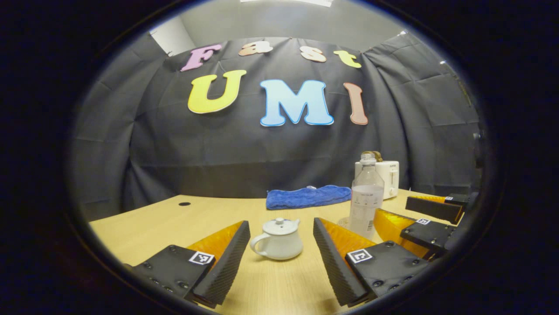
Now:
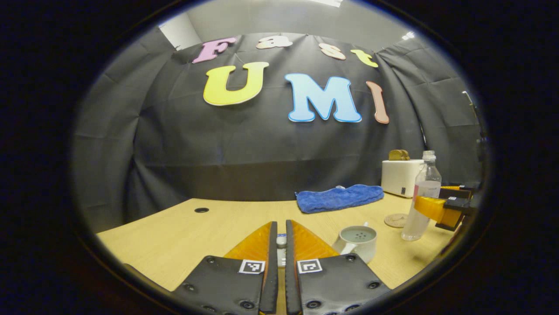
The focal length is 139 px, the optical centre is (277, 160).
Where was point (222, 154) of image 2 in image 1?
[203, 156]
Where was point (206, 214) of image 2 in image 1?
[187, 207]
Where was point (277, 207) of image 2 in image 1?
[248, 203]
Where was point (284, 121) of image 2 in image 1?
[258, 126]
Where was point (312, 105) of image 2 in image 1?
[283, 110]
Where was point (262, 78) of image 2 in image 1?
[239, 87]
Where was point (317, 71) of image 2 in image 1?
[293, 76]
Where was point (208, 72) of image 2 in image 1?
[193, 81]
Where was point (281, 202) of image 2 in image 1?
[253, 199]
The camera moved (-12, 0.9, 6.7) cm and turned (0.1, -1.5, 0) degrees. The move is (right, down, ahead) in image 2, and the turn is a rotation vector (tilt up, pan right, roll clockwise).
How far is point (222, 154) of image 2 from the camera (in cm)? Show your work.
Same point in image 1: (203, 156)
Lens distortion: too large to triangulate
Depth ≈ 60.9 cm
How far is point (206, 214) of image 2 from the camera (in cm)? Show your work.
Same point in image 1: (187, 207)
Lens distortion: too large to triangulate
Depth ≈ 43.7 cm
